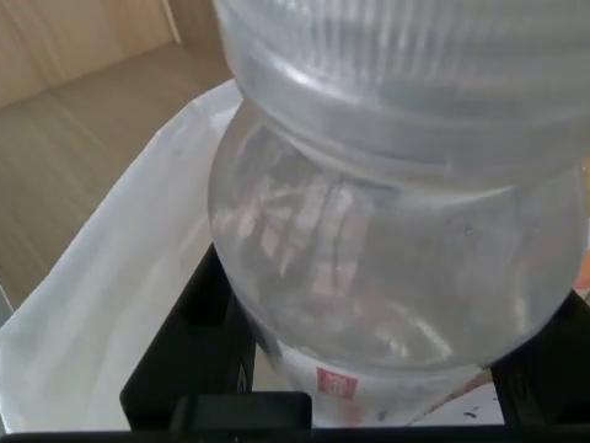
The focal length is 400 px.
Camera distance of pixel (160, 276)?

around 199 mm

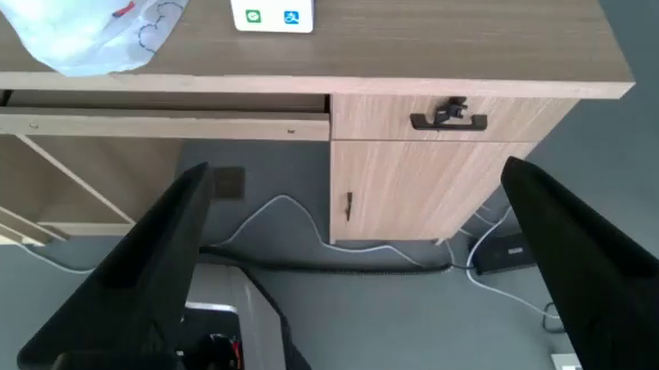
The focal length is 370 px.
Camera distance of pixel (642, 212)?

around 1175 mm

